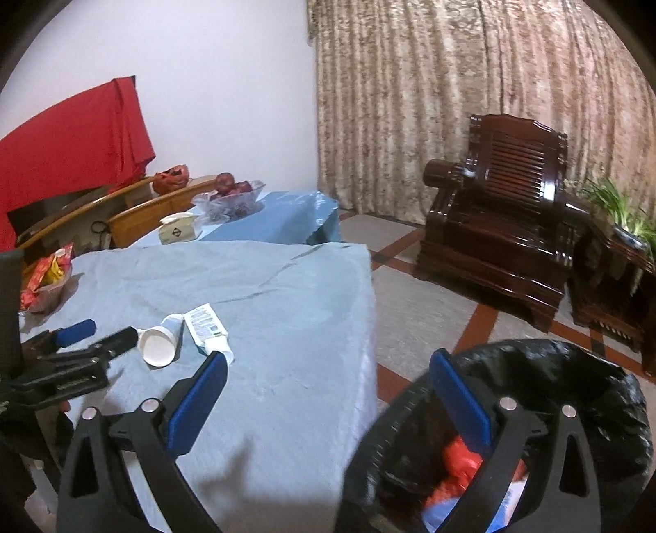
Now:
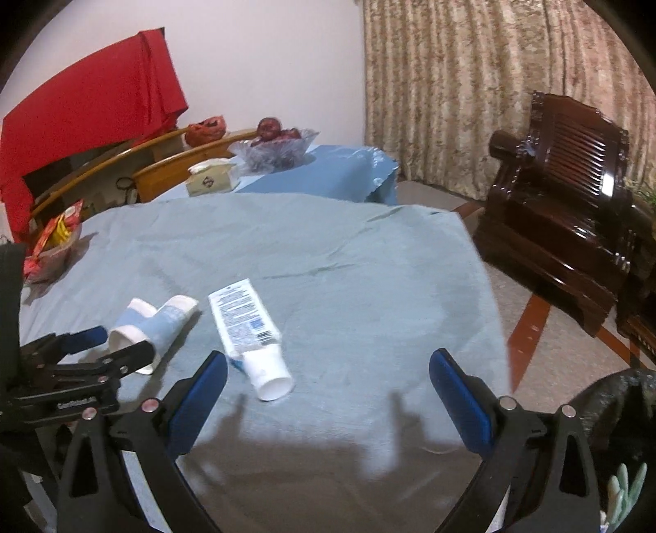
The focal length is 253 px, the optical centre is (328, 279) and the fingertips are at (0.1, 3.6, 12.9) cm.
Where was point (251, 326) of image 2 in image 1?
[210, 329]
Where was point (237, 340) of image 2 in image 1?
[202, 337]
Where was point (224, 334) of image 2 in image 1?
[194, 335]
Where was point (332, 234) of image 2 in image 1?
[266, 270]
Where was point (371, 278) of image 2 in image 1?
[287, 297]
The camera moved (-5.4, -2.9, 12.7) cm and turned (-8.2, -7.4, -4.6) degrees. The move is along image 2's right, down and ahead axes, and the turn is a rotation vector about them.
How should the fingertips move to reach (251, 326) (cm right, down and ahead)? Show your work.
In image 1: (210, 329)
Lens distortion: too large to triangulate
Depth by eye ≈ 20.1 cm
Right of the camera ≈ -6.3 cm
Down from the camera ≈ 3.9 cm
Offset = (right, down, depth) − fingertips = (-6.3, 3.9, 20.1) − (0.1, 3.6, 12.9) = (-6.4, 0.3, 7.2) cm
Between the fingers? no
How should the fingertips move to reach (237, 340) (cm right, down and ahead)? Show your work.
In image 1: (202, 337)
Lens distortion: too large to triangulate
Depth by eye ≈ 18.6 cm
Right of the camera ≈ -7.1 cm
Down from the camera ≈ 4.7 cm
Offset = (right, down, depth) − fingertips = (-7.1, 4.7, 18.6) − (0.1, 3.6, 12.9) = (-7.2, 1.1, 5.7) cm
Between the fingers? no
